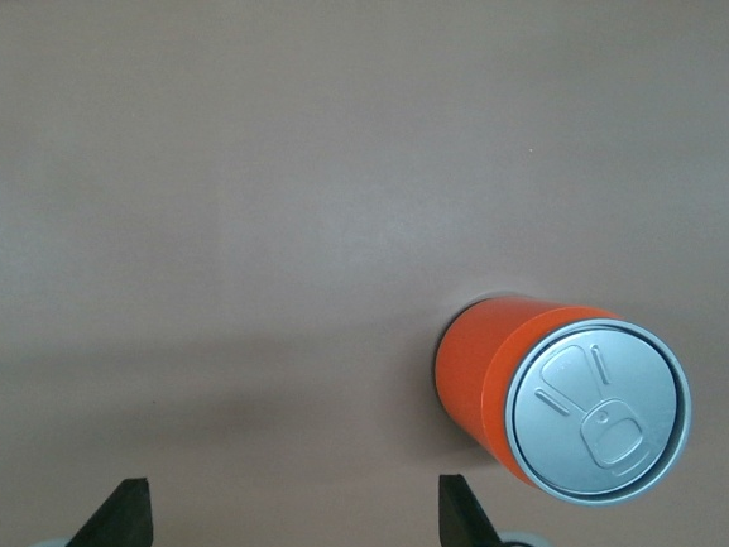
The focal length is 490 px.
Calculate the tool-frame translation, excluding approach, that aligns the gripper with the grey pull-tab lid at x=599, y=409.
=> right 244 millimetres, down 58 millimetres
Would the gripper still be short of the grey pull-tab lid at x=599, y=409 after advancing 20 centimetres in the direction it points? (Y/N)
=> Y
